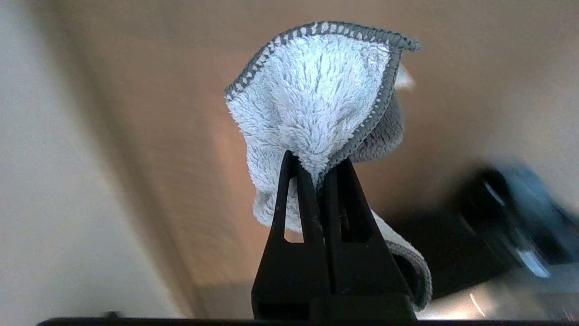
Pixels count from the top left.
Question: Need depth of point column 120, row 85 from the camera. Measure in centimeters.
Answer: About 41.9 cm

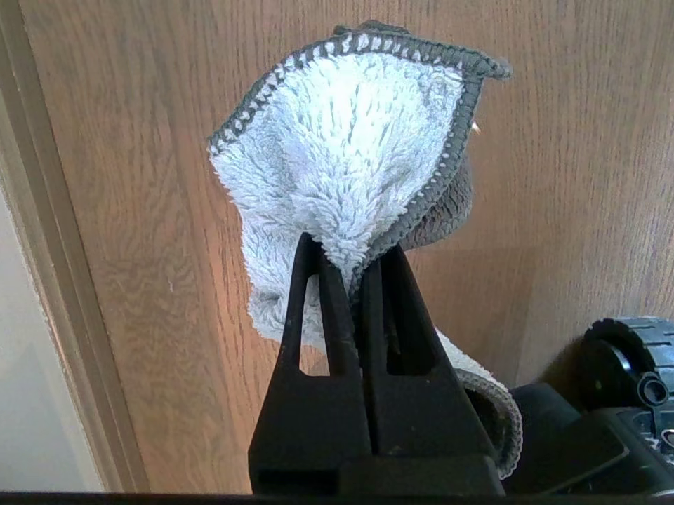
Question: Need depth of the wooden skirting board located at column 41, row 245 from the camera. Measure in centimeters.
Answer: About 40.8 cm

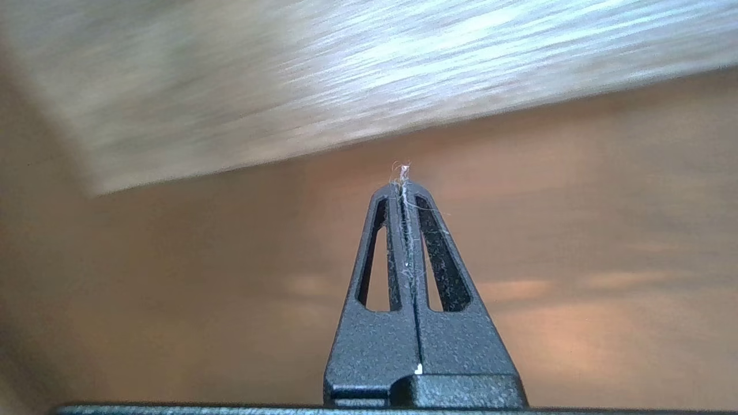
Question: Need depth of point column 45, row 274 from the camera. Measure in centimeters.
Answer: About 51.2 cm

